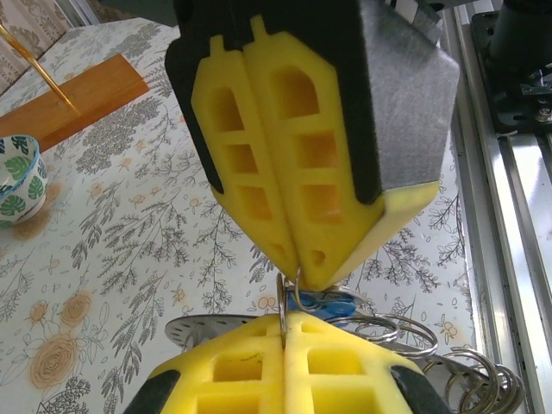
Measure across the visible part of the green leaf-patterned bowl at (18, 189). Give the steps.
True span ≈ 10.0 cm
Opposite edges: (23, 134), (23, 221)
Apparent span = 221 - 134 = 87 px
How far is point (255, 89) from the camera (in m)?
0.07
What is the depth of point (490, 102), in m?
0.32
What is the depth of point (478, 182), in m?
0.28
